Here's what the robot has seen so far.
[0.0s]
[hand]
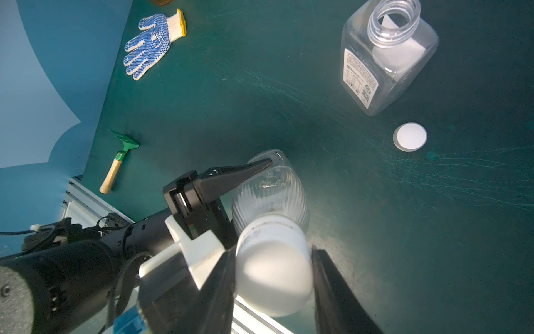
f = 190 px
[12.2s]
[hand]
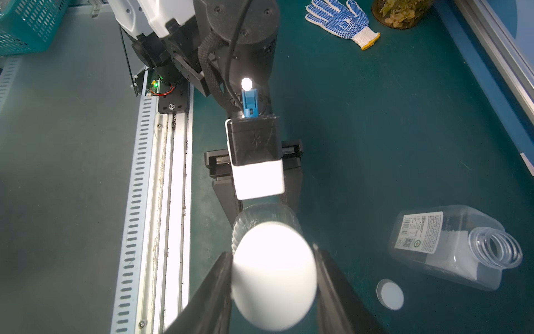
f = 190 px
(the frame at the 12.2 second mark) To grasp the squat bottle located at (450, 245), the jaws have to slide right.
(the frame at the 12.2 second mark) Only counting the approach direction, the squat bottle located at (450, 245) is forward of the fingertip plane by 11 centimetres.
